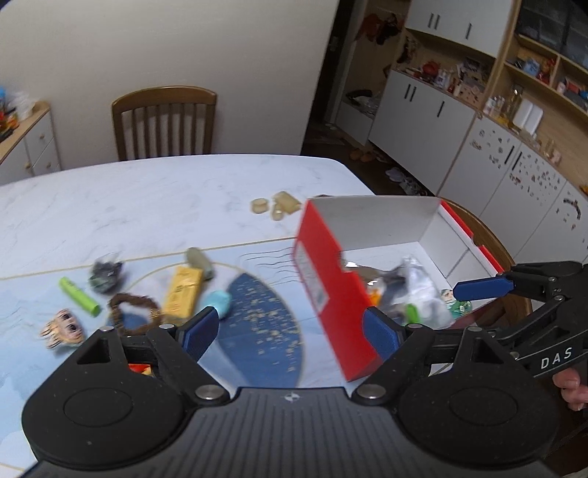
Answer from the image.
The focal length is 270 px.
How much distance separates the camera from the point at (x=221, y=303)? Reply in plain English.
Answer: The distance between the camera and the point at (x=221, y=303) comes out to 314 mm.
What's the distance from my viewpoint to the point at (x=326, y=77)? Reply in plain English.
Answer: The distance between the lens and the point at (x=326, y=77) is 2696 mm.
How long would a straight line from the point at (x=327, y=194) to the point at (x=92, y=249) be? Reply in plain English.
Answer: The distance of the point at (x=327, y=194) from the point at (x=92, y=249) is about 459 mm.
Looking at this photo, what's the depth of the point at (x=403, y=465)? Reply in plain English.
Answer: The point at (x=403, y=465) is at a depth of 35 mm.
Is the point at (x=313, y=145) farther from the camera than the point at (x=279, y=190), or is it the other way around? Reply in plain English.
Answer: Of the point at (x=313, y=145) and the point at (x=279, y=190), the more remote from the camera is the point at (x=313, y=145).
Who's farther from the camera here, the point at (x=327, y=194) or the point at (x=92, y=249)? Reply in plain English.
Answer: In terms of distance to the camera, between the point at (x=327, y=194) and the point at (x=92, y=249) the larger belongs to the point at (x=327, y=194).
